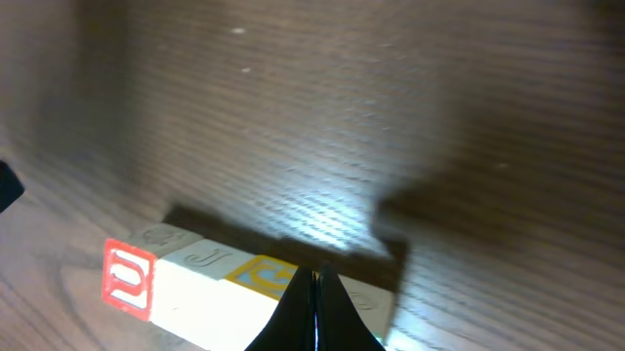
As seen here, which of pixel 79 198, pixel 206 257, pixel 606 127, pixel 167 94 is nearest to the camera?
pixel 606 127

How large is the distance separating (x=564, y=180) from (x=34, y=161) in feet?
0.90

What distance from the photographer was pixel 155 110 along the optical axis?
6.26 inches

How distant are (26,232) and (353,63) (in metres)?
0.24

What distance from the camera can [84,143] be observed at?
18.0 centimetres

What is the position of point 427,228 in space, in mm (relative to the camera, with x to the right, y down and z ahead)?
(43, 20, 116)

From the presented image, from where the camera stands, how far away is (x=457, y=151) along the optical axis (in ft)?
0.36

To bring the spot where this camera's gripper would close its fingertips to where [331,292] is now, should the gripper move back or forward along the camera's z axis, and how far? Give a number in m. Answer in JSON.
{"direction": "back", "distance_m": 0.022}

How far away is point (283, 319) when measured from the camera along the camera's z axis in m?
0.06

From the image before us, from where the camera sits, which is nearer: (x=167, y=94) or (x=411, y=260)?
(x=411, y=260)

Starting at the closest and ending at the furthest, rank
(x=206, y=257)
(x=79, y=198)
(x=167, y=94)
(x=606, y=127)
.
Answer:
(x=606, y=127) → (x=206, y=257) → (x=167, y=94) → (x=79, y=198)

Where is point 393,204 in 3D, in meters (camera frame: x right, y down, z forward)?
(0.032, 0.011, 0.120)

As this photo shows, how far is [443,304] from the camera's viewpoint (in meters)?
0.12

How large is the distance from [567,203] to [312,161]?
3.45 inches

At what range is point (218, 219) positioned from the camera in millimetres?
150

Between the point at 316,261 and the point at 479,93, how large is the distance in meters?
0.09

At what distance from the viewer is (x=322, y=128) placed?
0.13 meters

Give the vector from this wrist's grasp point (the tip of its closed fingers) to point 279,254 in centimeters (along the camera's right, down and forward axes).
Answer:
(-1.3, 0.1, 4.5)

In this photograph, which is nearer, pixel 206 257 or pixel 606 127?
pixel 606 127

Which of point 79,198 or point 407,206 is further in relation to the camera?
point 79,198

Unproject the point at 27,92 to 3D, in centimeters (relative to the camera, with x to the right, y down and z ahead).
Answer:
(-17.6, -5.1, 19.6)

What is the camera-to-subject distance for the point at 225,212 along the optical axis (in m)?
0.15

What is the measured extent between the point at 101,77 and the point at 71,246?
104 mm

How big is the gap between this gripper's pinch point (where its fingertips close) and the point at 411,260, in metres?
0.05

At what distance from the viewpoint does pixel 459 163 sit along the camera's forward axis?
0.11 metres

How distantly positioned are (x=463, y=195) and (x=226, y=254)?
0.323ft

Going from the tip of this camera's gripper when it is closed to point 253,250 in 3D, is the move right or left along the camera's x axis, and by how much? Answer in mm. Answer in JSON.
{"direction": "left", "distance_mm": 25}
